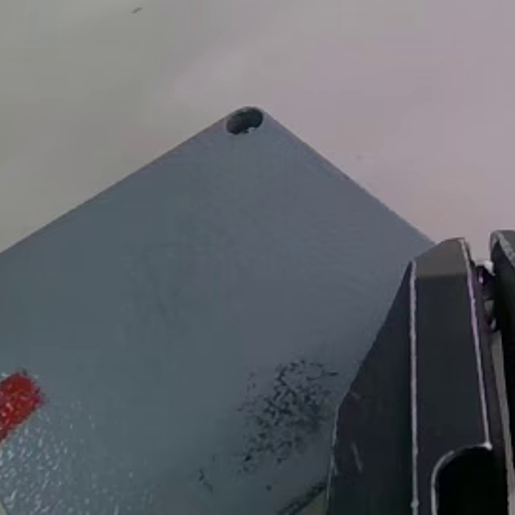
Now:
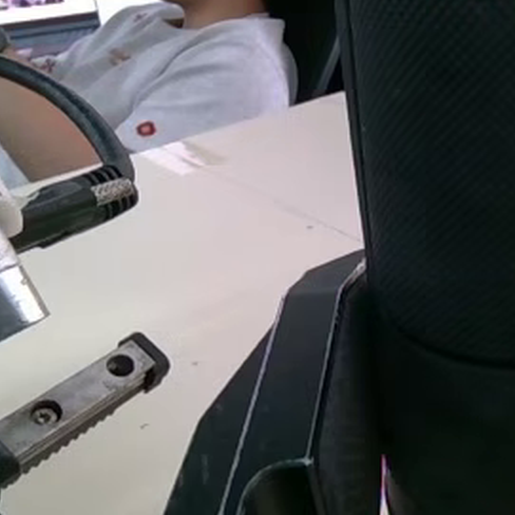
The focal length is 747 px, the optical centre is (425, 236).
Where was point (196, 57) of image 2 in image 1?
out of view
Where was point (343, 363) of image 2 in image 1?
on the gripper
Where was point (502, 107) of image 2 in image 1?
out of view
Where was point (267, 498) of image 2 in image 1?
on the gripper
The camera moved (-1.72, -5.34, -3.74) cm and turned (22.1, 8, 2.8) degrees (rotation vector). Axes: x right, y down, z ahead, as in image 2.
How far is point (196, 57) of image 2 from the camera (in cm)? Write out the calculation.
Match in image 1: out of view, so can't triangulate
Depth by eye ≈ 88.2 cm
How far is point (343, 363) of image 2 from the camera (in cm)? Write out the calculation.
Match in image 1: it moves with the camera, so can't triangulate
Depth by eye ≈ 7.3 cm
